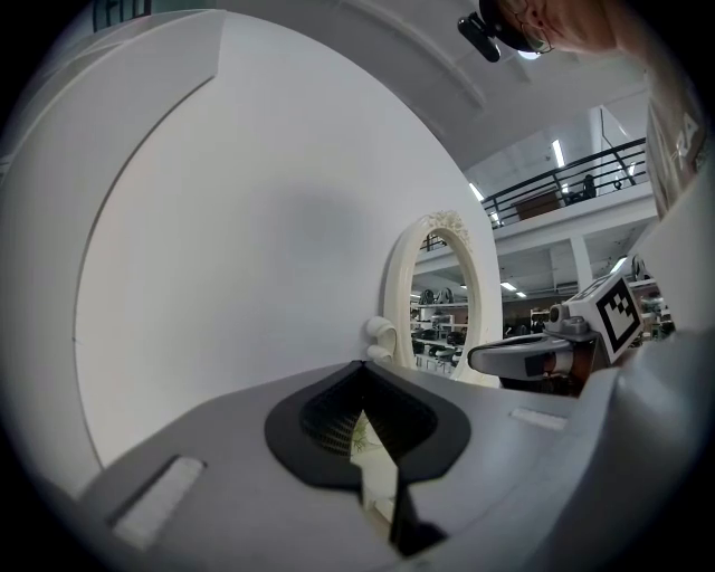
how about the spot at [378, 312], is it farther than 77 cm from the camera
No.
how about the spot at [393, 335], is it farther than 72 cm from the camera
No.
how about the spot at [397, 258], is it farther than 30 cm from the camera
Yes.
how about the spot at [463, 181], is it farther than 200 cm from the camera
No.
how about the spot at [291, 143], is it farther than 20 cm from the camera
Yes.
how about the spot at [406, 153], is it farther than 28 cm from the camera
Yes.
